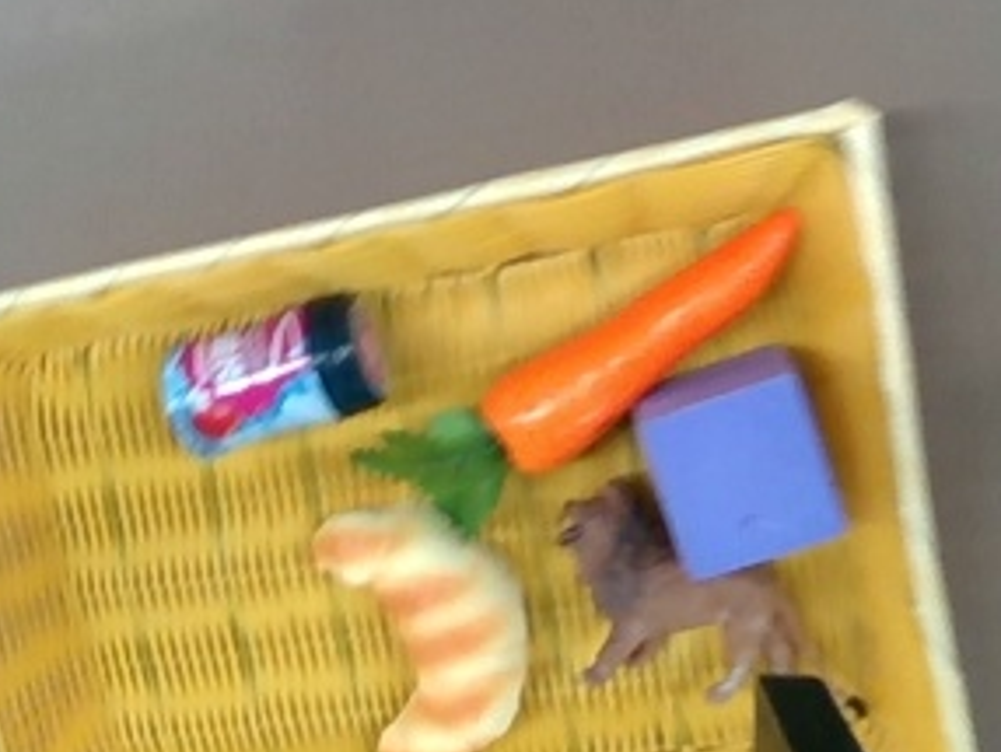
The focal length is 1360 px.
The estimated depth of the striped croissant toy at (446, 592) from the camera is 0.53 m.
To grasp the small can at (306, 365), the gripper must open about 0.04 m.
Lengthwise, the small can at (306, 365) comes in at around 0.09 m.
